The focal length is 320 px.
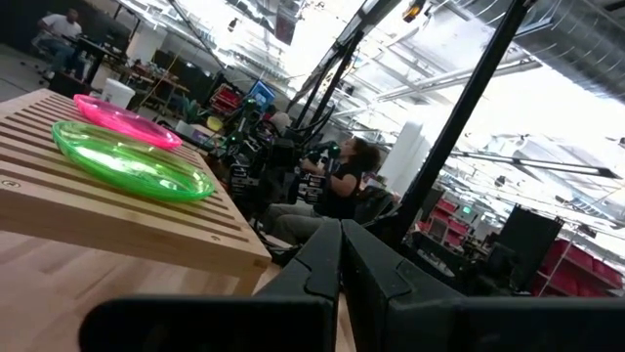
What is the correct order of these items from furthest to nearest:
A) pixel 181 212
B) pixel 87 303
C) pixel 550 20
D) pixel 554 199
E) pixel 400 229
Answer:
pixel 554 199 > pixel 550 20 > pixel 400 229 > pixel 87 303 > pixel 181 212

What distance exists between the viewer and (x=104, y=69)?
16.166 feet

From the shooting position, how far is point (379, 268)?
0.228ft

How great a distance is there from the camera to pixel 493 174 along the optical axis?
5.105m

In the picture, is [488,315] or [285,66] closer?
[488,315]

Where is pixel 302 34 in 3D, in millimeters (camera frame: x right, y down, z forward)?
(-192, -2264, 4966)

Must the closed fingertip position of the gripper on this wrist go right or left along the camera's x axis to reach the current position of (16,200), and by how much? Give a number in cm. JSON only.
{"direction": "left", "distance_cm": 19.5}

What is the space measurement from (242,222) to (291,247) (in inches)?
17.62

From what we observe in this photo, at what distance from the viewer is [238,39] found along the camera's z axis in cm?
509.1

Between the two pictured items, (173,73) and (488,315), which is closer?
(488,315)

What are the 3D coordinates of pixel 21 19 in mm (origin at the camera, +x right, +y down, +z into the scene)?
(-4370, -2379, 4691)

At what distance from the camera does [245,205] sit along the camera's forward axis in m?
0.744

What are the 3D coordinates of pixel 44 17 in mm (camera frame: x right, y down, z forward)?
(-4067, -2428, 4717)

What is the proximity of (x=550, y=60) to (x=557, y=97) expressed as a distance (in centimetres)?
111.2

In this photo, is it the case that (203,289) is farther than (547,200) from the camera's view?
No

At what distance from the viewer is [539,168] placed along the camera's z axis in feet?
15.186

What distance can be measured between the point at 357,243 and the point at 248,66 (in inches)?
216.30

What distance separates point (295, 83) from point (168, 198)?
512.6 centimetres

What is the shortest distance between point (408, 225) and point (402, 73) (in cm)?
451.7

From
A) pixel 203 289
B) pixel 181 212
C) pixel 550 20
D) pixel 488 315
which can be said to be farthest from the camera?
pixel 550 20

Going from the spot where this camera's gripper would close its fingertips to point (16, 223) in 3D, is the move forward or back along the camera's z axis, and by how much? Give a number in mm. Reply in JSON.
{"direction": "forward", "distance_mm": 88}

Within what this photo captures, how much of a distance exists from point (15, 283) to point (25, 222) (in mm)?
225

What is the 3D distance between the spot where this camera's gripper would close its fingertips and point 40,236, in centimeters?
21.4

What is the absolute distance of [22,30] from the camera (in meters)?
4.719

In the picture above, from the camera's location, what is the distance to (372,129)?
538.4 centimetres

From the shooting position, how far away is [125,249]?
0.235m

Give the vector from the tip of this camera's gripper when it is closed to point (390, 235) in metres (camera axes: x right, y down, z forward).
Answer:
(0.184, 0.126, 0.701)
